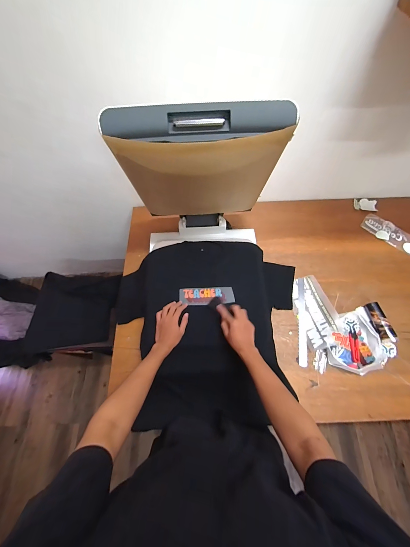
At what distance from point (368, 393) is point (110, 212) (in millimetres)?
1790

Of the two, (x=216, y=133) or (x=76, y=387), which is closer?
(x=216, y=133)

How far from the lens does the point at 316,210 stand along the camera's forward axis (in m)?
1.123

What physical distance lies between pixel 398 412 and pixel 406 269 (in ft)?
1.779

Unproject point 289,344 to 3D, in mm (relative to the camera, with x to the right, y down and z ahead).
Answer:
(306, 254, 807)

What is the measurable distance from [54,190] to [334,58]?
1661 mm

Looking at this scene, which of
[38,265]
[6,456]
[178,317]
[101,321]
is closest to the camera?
[178,317]

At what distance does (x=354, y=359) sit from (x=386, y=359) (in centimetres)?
12.7

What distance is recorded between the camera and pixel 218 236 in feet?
2.856

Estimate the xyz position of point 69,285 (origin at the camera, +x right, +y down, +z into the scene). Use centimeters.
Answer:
(-62.9, 5.8, 103.8)

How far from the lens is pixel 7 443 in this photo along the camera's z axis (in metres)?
1.307

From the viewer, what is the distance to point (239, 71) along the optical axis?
815 millimetres

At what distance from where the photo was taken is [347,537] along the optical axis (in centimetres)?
22.3

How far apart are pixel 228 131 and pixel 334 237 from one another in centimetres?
71.2

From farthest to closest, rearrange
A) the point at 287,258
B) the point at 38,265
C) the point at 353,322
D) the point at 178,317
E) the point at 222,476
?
the point at 38,265, the point at 287,258, the point at 353,322, the point at 178,317, the point at 222,476

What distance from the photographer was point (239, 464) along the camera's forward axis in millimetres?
362

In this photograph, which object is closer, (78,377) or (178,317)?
(178,317)

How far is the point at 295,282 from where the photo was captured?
899mm

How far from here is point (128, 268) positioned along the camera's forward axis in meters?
0.929

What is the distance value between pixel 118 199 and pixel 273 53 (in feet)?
4.162

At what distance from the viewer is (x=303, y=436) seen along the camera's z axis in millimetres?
409

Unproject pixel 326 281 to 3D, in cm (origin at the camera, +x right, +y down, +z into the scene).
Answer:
(48.5, 3.1, 89.7)

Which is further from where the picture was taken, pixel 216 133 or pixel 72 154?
pixel 72 154
